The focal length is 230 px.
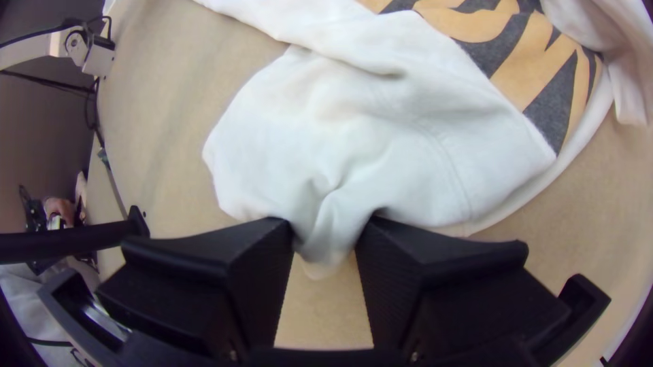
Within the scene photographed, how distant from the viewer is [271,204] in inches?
3.95

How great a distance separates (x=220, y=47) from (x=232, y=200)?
0.129 metres

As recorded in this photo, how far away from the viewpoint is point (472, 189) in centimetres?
8.0

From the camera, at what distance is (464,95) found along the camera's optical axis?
0.258 ft

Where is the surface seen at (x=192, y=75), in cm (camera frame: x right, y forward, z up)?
(-11.8, 17.2, 7.1)

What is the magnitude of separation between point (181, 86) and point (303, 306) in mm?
207

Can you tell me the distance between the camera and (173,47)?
186 millimetres

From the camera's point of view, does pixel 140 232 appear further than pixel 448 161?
Yes

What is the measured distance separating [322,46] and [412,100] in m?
0.055

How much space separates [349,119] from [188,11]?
23.2 cm

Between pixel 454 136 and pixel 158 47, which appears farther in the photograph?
pixel 158 47

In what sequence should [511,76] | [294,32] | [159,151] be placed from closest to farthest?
[511,76]
[294,32]
[159,151]

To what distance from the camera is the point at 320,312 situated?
0.428 feet

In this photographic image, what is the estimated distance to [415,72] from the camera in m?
0.087

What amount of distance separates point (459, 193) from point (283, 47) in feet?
0.442

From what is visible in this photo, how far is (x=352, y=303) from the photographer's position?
12.5cm

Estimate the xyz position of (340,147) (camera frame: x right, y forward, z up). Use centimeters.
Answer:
(0.6, 9.7, 0.4)

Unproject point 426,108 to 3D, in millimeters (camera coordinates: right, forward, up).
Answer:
(41, 88, 19)

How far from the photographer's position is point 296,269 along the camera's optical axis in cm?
13.6

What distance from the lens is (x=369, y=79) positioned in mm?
99

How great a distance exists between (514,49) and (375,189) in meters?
0.095

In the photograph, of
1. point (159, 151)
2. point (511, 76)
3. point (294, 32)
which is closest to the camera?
point (511, 76)

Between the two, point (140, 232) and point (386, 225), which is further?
point (140, 232)
